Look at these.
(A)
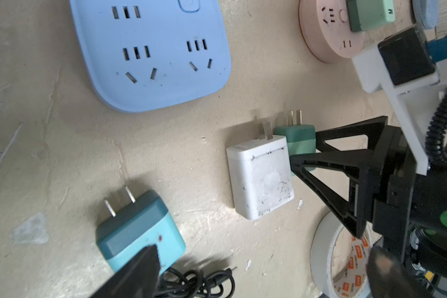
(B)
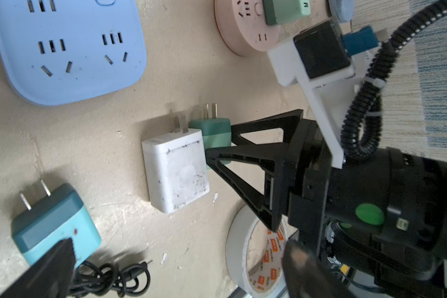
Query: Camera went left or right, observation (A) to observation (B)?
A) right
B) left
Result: A
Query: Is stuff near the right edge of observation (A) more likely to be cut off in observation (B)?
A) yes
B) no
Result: B
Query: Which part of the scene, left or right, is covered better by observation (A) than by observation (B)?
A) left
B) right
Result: A
